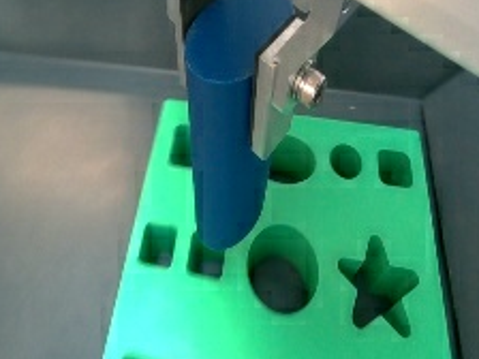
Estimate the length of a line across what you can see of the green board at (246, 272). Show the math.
True size ≈ 23.6 cm
Endpoints: (122, 272), (437, 272)
Apparent size = 437 - 122 = 315 px
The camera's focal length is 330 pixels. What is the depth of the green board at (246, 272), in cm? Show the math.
Distance from the camera = focal length * true size / apparent size = 330 * 23.6 / 315 = 24.7 cm
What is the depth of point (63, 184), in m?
0.351
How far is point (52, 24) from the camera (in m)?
0.395
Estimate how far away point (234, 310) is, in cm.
24.2
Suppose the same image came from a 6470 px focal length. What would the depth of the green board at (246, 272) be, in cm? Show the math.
Distance from the camera = focal length * true size / apparent size = 6470 * 23.6 / 315 = 484.7 cm
